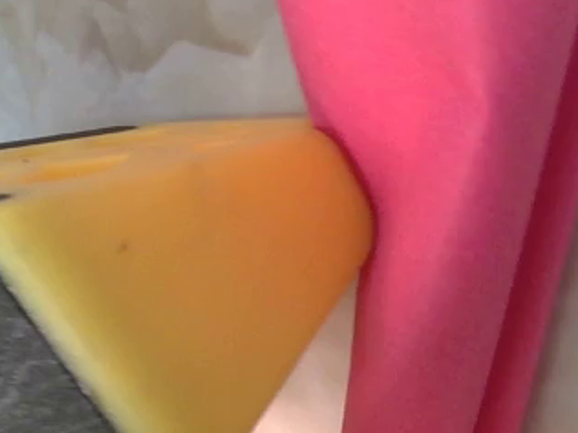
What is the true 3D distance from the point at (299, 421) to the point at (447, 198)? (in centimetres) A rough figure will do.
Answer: 5
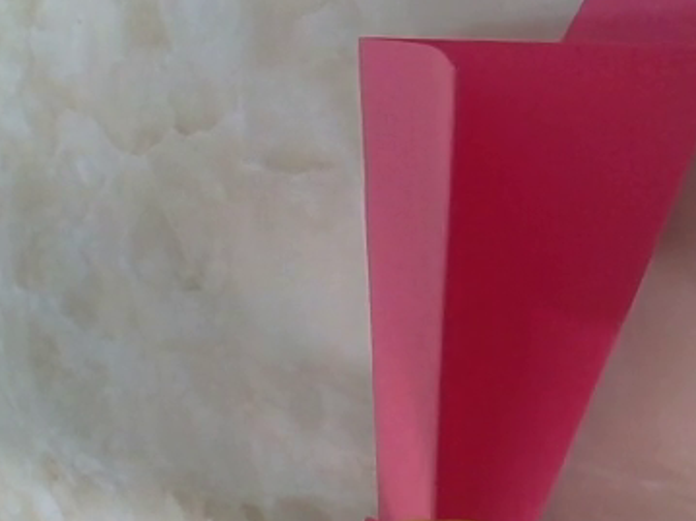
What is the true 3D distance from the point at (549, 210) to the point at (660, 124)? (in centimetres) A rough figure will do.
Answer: 2
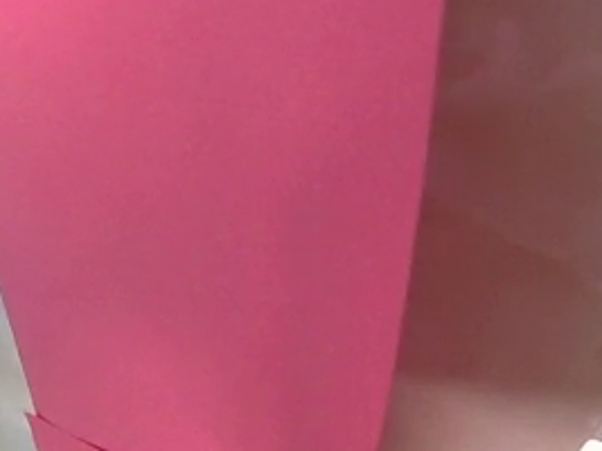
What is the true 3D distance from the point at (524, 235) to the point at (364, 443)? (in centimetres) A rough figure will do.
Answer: 4
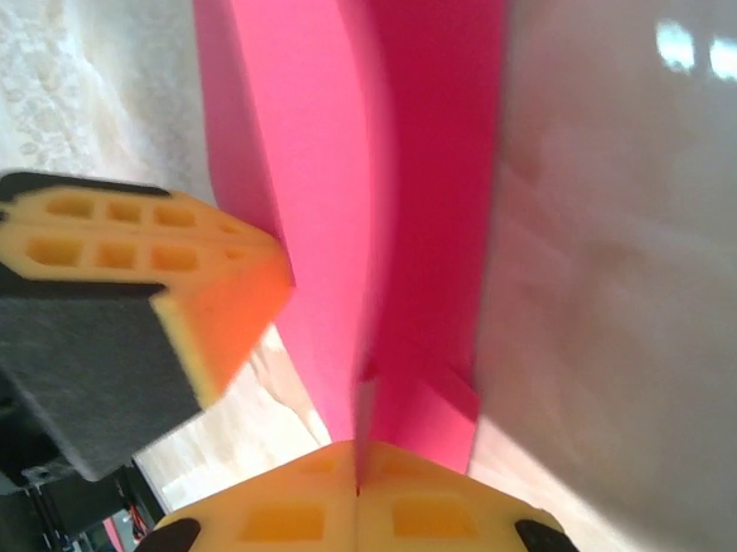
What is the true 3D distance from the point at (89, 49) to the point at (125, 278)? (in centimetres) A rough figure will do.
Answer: 15
